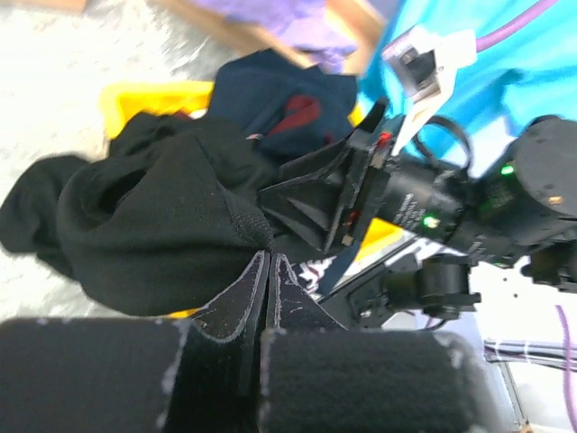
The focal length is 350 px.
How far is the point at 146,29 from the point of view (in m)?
0.41

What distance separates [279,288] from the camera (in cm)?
10.1

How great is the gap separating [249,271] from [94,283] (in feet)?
0.40

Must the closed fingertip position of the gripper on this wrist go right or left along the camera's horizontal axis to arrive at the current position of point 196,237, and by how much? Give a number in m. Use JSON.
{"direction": "left", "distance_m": 0.043}

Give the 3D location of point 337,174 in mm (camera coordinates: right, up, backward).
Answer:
(36, 32, -252)

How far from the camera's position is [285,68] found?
444 mm

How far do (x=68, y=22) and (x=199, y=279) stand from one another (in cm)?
33.7

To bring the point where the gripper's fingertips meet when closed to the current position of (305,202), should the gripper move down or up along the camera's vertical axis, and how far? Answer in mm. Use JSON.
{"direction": "up", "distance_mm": 31}

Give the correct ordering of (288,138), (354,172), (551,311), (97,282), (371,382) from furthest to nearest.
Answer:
1. (551,311)
2. (288,138)
3. (354,172)
4. (97,282)
5. (371,382)

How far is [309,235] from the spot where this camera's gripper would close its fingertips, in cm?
14.4

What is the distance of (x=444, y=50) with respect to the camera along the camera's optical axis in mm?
204

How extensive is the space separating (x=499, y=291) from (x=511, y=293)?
1.3 cm

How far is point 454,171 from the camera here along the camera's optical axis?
25.2cm

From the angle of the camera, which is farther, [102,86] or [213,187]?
[102,86]

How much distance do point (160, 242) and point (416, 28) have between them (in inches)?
7.62

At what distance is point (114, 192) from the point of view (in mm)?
212

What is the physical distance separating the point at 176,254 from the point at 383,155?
140mm

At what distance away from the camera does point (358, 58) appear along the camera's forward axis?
67.2 cm

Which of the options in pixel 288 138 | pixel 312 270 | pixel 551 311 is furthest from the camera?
pixel 551 311

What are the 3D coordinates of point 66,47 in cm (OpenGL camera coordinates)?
(-22.3, 17.3, -35.2)

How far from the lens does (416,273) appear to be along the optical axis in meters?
0.53

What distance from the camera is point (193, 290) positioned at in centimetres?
19.6

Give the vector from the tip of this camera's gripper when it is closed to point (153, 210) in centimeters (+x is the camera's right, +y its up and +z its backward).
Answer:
(-6.8, 2.2, -4.6)

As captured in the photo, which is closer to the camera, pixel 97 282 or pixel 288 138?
pixel 97 282

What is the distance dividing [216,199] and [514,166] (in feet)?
0.53

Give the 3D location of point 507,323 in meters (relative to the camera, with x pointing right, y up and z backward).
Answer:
(0.470, -0.223, -0.745)

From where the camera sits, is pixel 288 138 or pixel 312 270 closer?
pixel 312 270
